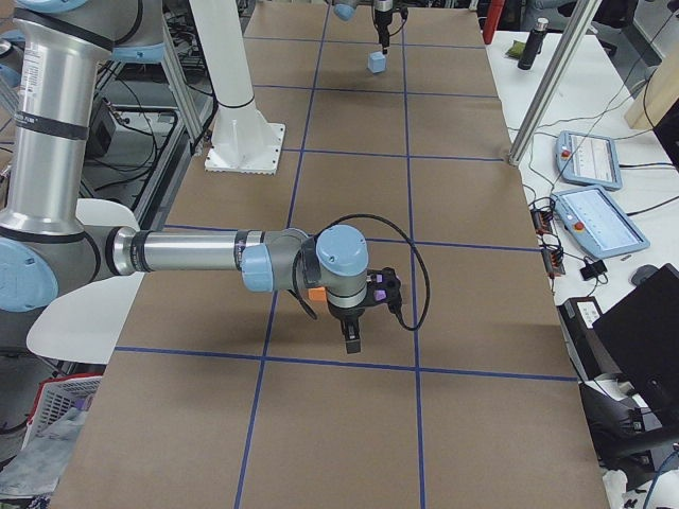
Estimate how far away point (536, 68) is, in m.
1.944
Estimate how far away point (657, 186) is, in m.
1.525
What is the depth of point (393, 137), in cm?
152.2
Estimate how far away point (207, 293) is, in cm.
112.8
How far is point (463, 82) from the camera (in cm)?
175.0
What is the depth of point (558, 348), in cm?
103.4
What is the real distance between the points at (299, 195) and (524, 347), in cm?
82.8
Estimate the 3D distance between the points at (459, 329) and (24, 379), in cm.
184.0
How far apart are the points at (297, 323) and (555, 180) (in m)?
1.154
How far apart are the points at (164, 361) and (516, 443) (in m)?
0.880
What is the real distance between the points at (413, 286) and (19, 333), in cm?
183.0
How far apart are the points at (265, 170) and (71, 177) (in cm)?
84.0
